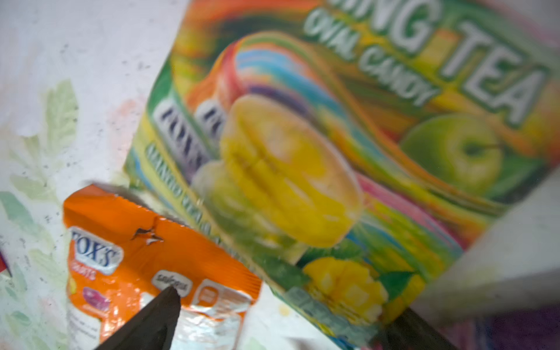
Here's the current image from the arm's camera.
measured depth of the surface at [76, 14]: 10.7 cm
further back: the surface at [55, 315] or the surface at [130, 65]: the surface at [55, 315]
depth to the surface at [121, 11]: 9.9 cm
the surface at [98, 242] camera range: 11.5 cm
depth of the surface at [284, 307]: 11.7 cm
the surface at [148, 249] distance to camera: 11.7 cm
true distance the surface at [284, 307] to the surface at [76, 14]: 19.2 cm
